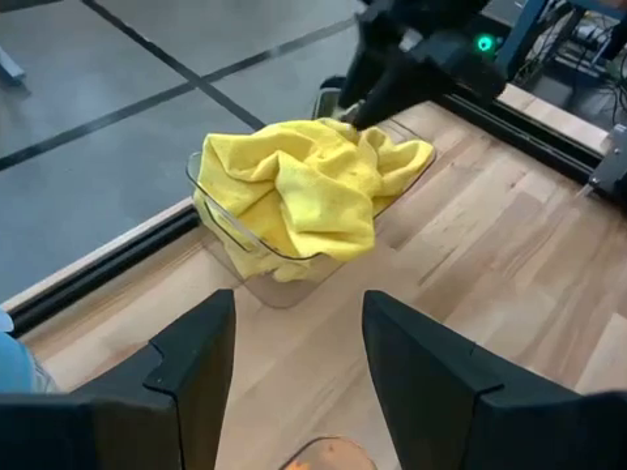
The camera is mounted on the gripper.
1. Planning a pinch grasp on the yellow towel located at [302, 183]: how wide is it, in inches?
approximately 9.0 in
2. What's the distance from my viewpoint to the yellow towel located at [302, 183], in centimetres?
approximately 40.8 cm
